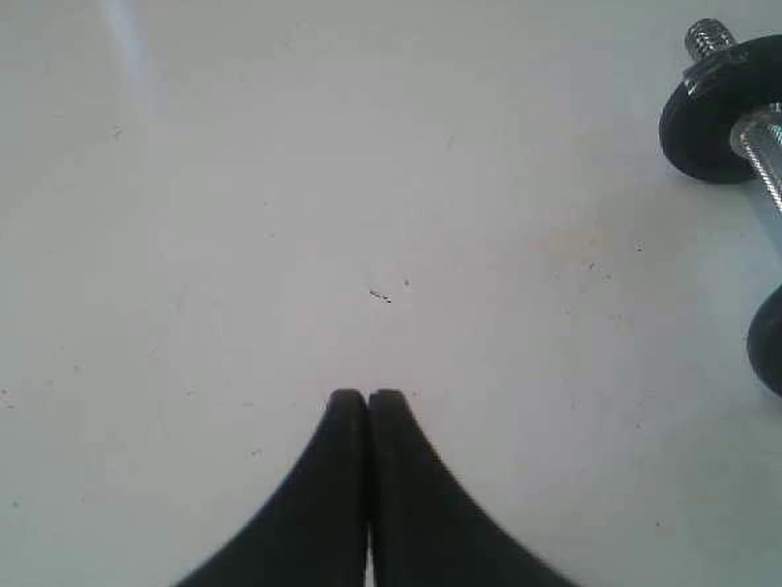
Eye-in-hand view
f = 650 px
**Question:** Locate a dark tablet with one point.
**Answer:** can't see any dark tablet

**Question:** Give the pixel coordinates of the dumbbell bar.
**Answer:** (x=762, y=147)

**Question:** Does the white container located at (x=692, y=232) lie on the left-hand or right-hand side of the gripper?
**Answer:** not in this picture

